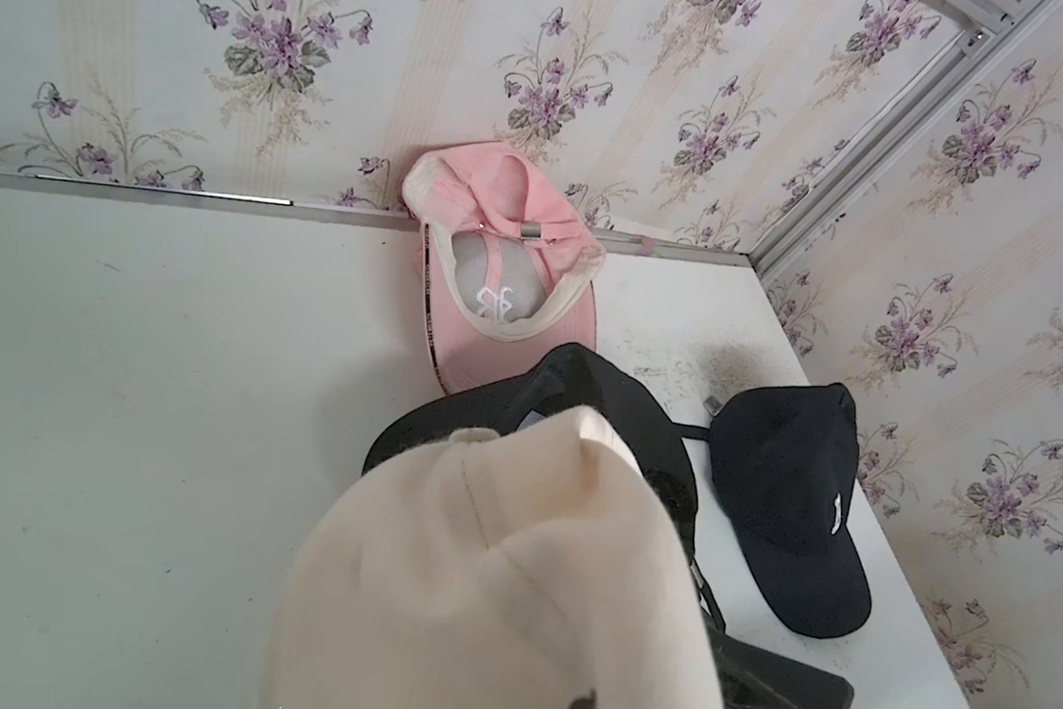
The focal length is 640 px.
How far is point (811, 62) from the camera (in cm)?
68.9
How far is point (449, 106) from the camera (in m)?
0.58
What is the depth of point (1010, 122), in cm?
71.5
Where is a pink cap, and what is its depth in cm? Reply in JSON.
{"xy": [515, 256], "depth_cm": 64.0}
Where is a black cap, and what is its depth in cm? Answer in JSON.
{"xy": [786, 434], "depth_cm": 60.3}
